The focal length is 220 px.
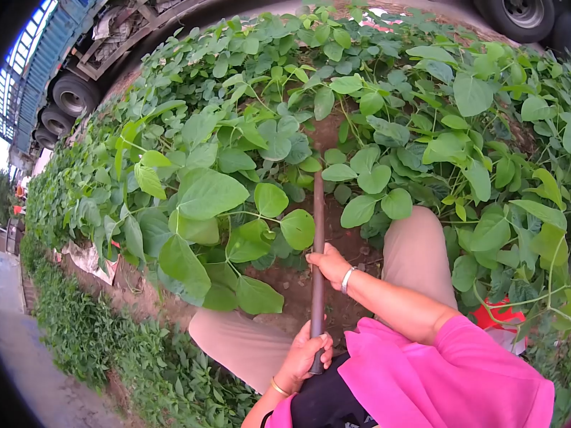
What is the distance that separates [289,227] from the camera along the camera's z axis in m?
0.323

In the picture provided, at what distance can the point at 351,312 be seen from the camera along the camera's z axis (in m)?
0.730

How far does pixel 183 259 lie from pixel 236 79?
580mm

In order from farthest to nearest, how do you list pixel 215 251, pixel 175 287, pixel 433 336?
1. pixel 215 251
2. pixel 175 287
3. pixel 433 336

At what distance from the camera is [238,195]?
11.76 inches

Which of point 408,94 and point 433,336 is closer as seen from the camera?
point 433,336

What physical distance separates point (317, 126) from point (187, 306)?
1079 mm

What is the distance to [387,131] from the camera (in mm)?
393

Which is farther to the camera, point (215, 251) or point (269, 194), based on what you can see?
point (215, 251)

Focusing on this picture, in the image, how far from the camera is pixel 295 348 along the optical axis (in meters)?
0.328

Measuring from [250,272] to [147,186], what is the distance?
0.700 metres

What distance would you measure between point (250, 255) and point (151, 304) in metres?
1.085

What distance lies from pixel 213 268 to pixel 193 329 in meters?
0.178

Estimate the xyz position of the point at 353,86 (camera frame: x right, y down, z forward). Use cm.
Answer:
(16.0, -31.5, 45.5)

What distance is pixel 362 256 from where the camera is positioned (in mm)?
756

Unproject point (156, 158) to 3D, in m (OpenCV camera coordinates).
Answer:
(-0.180, -0.076, 0.262)

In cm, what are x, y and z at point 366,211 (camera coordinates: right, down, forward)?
(14.6, -0.4, 38.2)

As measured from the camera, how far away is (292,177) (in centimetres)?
60.4

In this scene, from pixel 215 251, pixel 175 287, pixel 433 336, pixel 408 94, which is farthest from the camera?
pixel 408 94

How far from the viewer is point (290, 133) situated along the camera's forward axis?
501 millimetres

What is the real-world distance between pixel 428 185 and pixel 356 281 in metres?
0.259

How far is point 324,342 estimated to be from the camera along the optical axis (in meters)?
0.326
